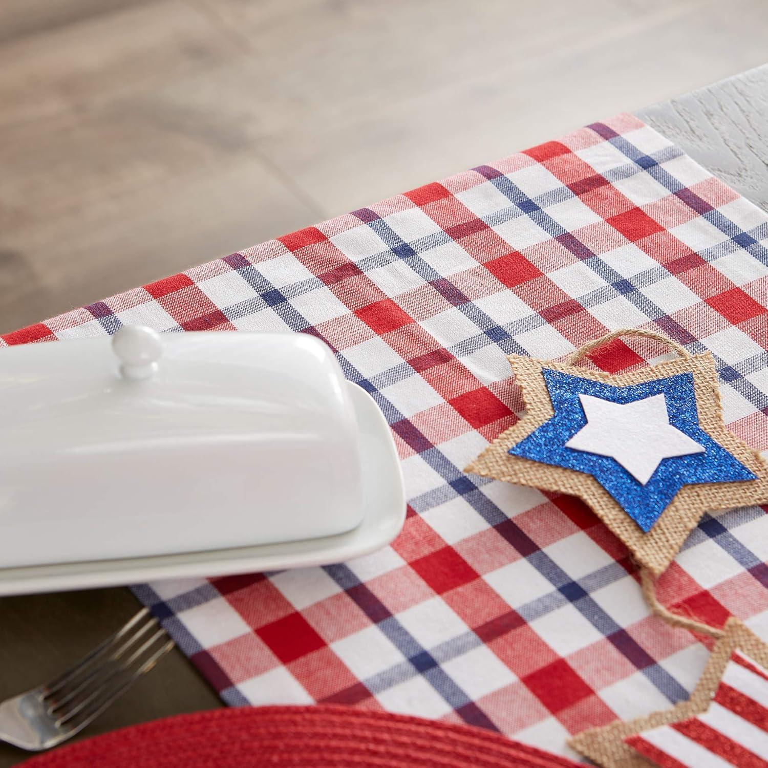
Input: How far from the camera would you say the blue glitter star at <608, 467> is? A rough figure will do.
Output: 619 mm
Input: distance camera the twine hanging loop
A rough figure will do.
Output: 680 mm
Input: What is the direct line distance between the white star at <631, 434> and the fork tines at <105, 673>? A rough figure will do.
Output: 232 mm
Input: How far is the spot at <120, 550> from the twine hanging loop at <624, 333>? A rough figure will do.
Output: 250 mm
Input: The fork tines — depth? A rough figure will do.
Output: 558 mm
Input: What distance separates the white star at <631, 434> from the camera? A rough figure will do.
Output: 632 mm
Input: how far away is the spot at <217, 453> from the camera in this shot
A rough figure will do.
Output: 553 mm
